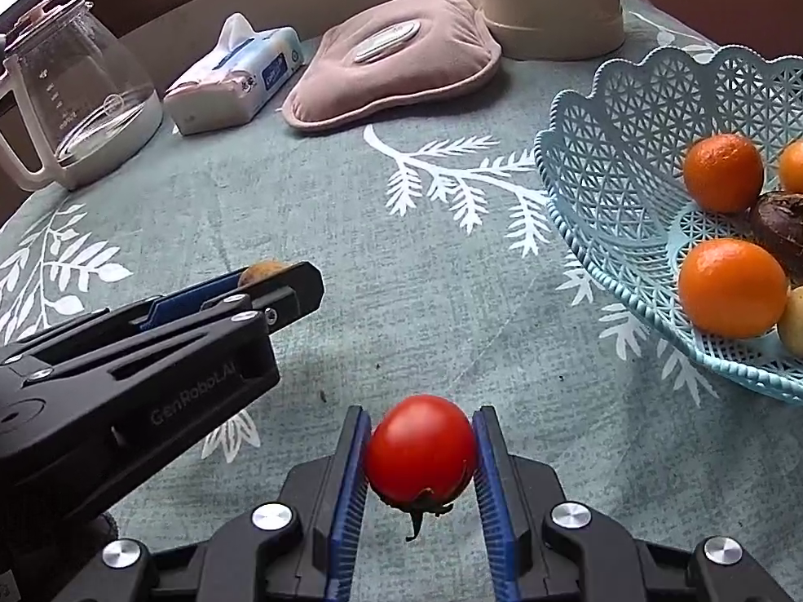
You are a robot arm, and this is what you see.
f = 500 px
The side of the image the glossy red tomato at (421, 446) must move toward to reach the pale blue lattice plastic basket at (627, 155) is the right.
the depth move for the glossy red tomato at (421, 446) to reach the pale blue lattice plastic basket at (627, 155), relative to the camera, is farther
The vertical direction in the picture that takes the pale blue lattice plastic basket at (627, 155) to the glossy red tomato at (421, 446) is down.
